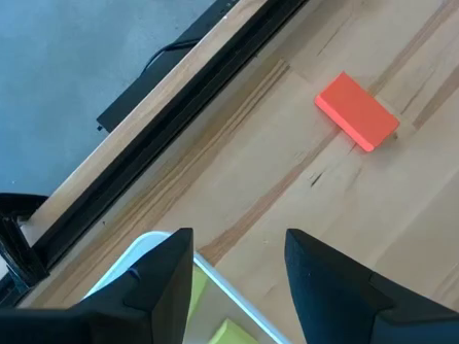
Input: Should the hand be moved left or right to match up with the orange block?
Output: Right, I think.
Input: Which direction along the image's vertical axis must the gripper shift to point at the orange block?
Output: Head up to aim at the orange block.
